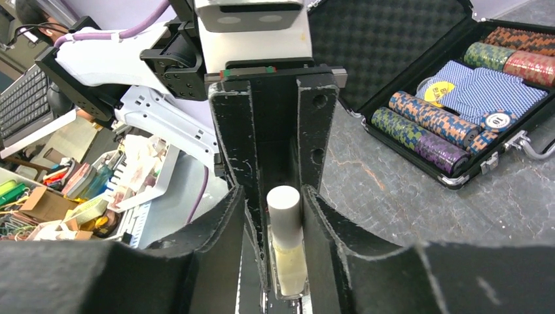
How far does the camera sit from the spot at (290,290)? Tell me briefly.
The distance between the lens and the spot at (290,290) is 15.7 cm.

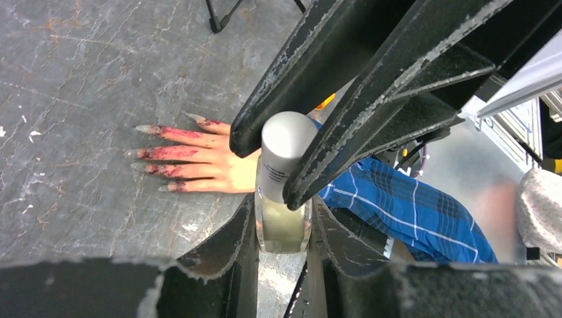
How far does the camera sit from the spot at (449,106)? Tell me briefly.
The distance between the lens and the spot at (449,106) is 11.4 cm.

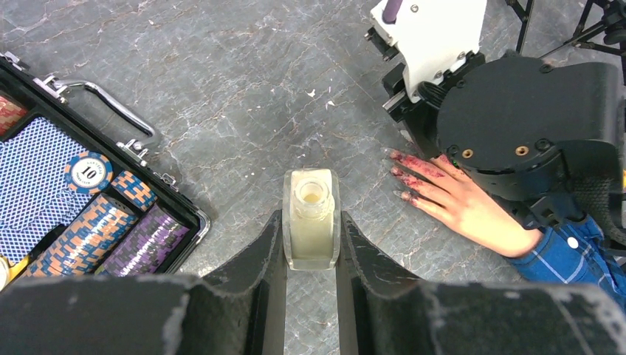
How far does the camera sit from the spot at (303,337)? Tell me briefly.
The distance between the lens and the spot at (303,337) is 33.2 cm.

